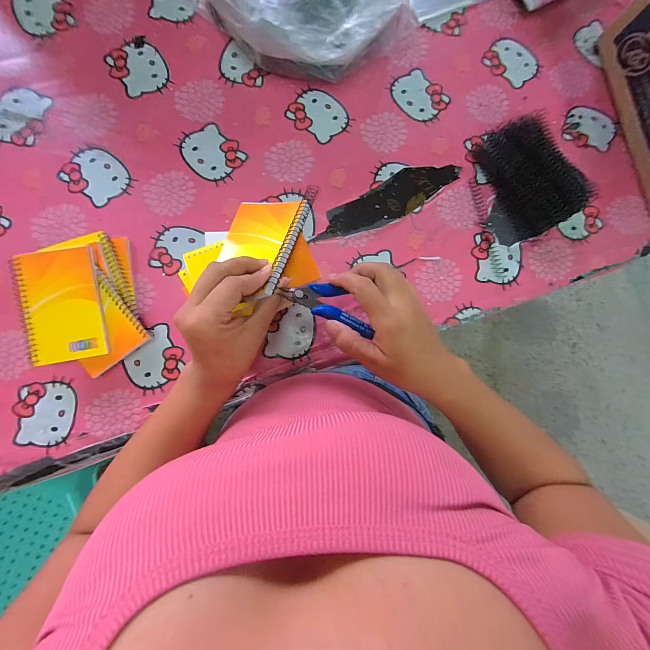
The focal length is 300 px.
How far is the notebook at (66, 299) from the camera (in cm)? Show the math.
Edge pixels: (50, 251), (70, 361)
Physical size ≈ 13.2 cm
Size in the image = √((70 − 50)² + (361 − 251)²) = 112 px
Distance = focal length × physical size ÷ size in the image = 300 × 13.2 ÷ 112 = 35.4 cm
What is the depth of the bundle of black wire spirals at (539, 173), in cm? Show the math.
Edge pixels: (492, 131), (555, 227)
Physical size ≈ 16.9 cm
Size in the image = √((555 − 492)² + (227 − 131)²) = 115 px
Distance = focal length × physical size ÷ size in the image = 300 × 16.9 ÷ 115 = 44.1 cm
